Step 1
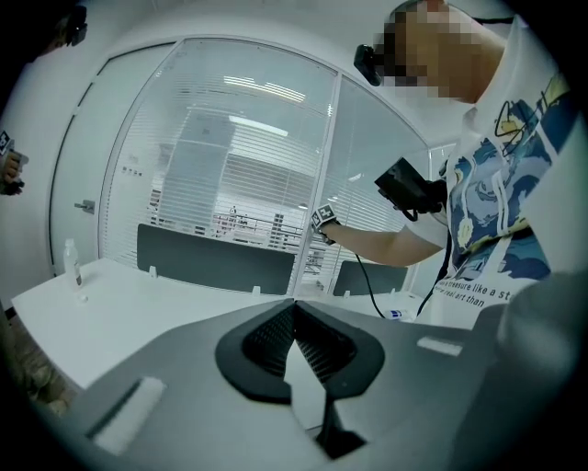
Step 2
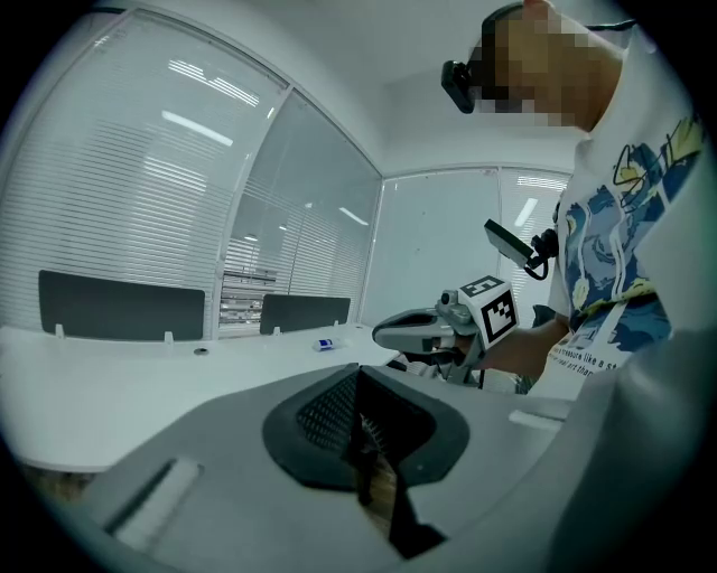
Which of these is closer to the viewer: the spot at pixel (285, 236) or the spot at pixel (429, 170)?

the spot at pixel (285, 236)

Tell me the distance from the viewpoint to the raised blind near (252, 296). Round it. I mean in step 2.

approx. 83 cm

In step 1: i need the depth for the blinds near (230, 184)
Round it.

approx. 59 cm

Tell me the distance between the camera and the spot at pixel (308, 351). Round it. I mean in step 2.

approx. 82 cm

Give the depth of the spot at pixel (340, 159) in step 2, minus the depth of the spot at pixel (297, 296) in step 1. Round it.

44 cm

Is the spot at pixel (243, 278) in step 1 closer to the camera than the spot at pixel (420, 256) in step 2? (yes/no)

yes

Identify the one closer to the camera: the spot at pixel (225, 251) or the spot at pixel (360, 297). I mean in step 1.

the spot at pixel (225, 251)

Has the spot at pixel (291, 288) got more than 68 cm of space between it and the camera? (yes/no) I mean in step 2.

yes

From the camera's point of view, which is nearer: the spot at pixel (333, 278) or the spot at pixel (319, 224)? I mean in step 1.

the spot at pixel (319, 224)

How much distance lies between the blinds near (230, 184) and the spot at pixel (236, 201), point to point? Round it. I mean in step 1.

approx. 8 cm

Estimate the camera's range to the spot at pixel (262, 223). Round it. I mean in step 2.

approx. 82 cm

